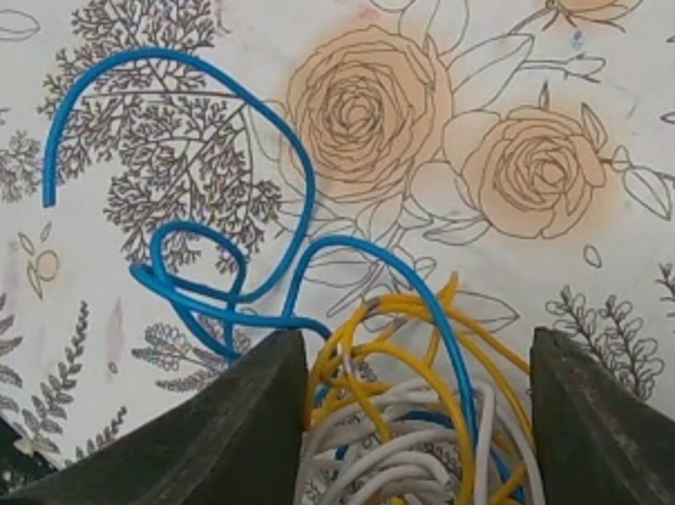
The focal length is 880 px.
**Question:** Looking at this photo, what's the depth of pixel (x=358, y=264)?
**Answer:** 185 millimeters.

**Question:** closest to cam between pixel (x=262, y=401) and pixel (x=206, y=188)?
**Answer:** Pixel (x=262, y=401).

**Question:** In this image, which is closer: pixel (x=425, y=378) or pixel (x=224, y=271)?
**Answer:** Pixel (x=425, y=378).

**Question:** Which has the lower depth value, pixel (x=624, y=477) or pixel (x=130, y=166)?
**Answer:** Pixel (x=624, y=477).

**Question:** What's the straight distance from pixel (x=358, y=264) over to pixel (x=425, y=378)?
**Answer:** 39 millimeters.

